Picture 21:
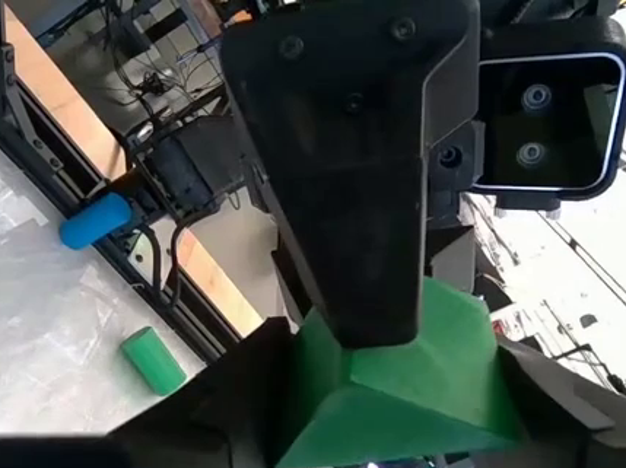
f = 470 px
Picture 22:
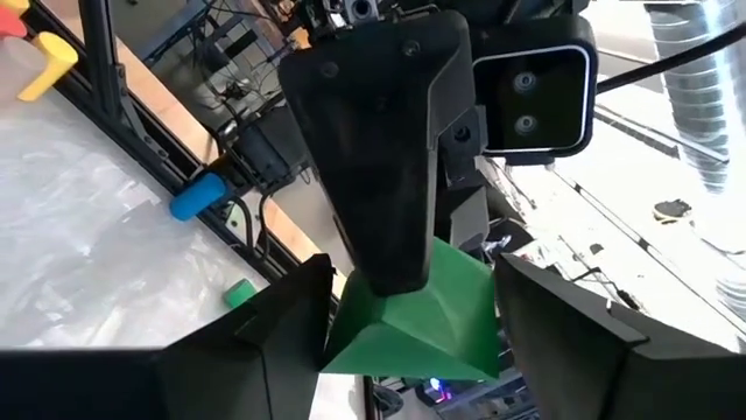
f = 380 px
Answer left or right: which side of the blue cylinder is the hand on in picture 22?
right
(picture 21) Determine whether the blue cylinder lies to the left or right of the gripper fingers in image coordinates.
left
